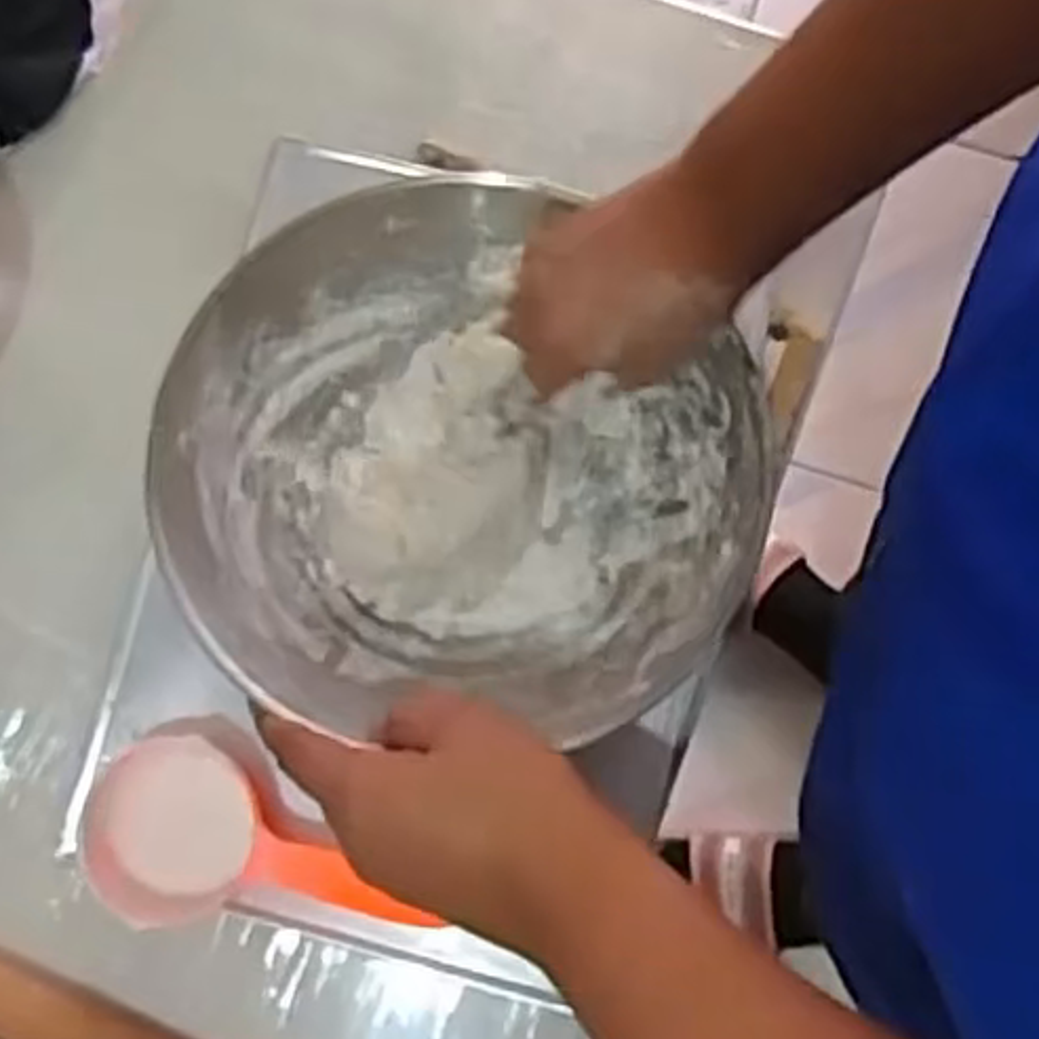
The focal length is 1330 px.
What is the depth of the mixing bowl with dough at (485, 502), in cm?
56.7
